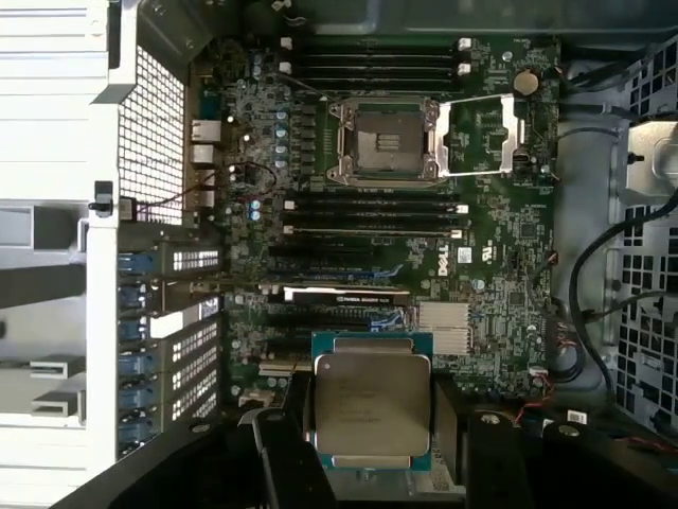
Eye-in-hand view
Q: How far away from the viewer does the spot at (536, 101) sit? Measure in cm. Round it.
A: Approx. 36 cm.
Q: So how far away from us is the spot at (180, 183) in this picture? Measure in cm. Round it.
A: Approx. 33 cm.
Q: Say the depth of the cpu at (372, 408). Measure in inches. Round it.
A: Approx. 6 in.
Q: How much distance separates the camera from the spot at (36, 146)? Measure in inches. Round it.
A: Approx. 16 in.
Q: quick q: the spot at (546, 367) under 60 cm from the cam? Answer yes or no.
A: Yes.
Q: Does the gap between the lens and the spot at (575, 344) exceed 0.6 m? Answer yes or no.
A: No.
